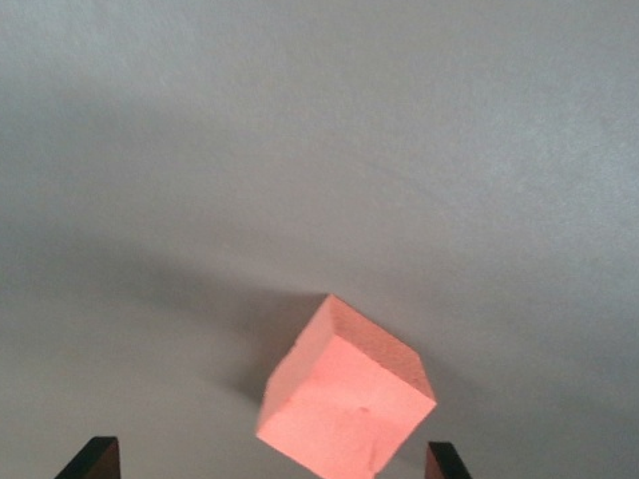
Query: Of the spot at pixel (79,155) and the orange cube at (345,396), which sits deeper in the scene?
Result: spot at pixel (79,155)
